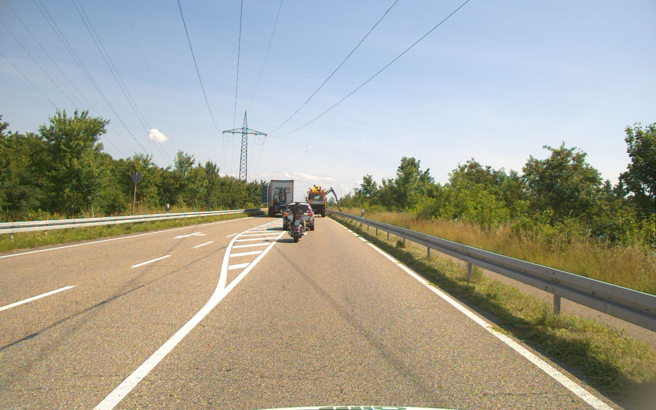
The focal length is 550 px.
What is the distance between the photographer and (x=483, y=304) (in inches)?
342

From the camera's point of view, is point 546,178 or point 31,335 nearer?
point 31,335

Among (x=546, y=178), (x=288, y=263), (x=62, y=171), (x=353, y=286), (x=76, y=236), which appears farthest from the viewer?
(x=546, y=178)

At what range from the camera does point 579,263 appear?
1280 cm

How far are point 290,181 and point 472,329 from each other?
55519 mm

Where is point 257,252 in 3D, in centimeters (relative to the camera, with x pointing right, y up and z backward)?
(-240, -152, -1737)

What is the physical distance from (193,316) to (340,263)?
24.1ft

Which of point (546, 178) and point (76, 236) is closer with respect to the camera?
point (76, 236)

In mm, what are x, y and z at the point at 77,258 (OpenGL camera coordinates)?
(-6695, -1419, -14401)

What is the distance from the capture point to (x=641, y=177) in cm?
2505

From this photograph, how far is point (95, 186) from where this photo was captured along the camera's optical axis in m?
30.5

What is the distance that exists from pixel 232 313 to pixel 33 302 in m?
3.16

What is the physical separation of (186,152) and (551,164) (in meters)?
35.5

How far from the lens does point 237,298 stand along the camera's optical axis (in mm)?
8924

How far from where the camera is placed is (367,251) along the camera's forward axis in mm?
18130

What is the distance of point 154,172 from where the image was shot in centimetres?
4813

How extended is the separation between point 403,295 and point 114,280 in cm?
558

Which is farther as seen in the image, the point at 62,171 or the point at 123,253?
the point at 62,171

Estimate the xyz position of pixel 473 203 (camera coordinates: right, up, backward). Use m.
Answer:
(9.15, -0.10, -36.02)

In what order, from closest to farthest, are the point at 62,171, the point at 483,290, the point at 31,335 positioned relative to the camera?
the point at 31,335
the point at 483,290
the point at 62,171

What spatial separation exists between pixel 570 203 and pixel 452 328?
30186 mm

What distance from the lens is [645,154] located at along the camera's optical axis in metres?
25.5

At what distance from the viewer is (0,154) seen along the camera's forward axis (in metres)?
24.8
